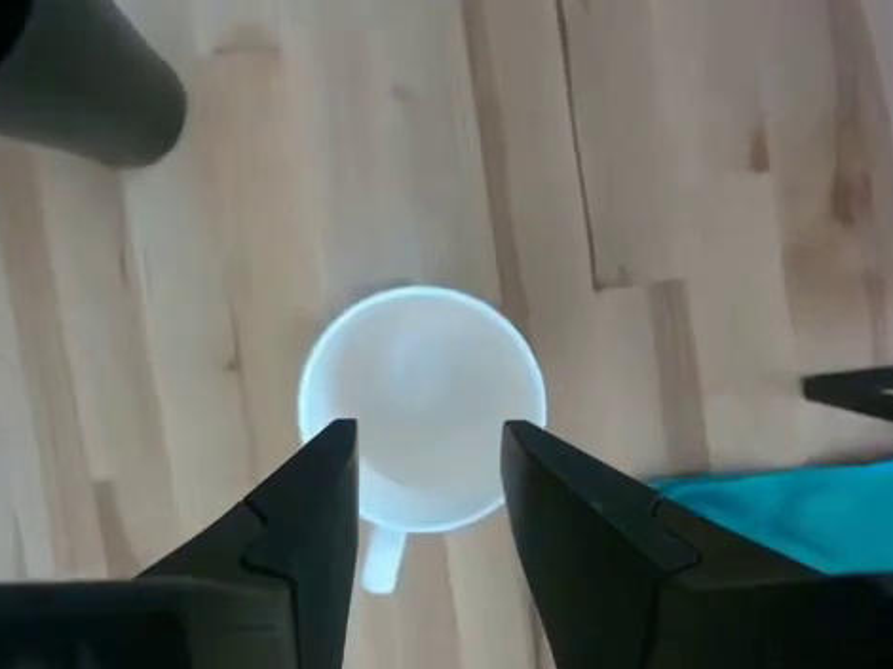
Which side would I find the teal cloth at pixel (846, 504) on relative to my fingers, left or right? Right for the teal cloth at pixel (846, 504).
Do I correct left or right to get aligned with the black cup at pixel (8, 76)? Left, judging by the image.
how far ahead of the gripper tips is the teal cloth at pixel (846, 504) along its axis It's 0.146 meters.
